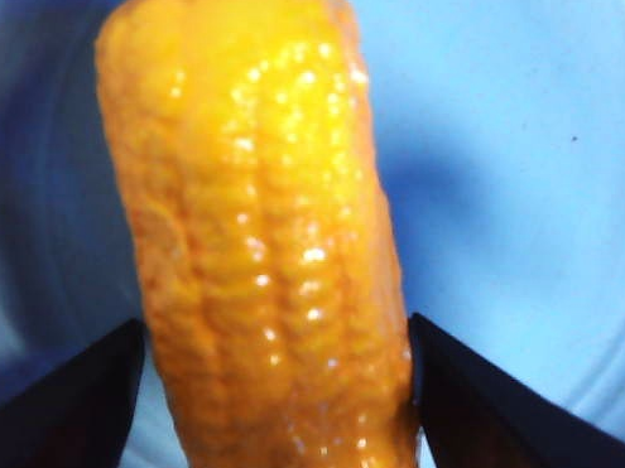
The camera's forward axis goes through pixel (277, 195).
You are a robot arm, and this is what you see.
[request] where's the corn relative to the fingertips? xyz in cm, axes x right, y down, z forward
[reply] (-0.7, -4.6, -3.9)
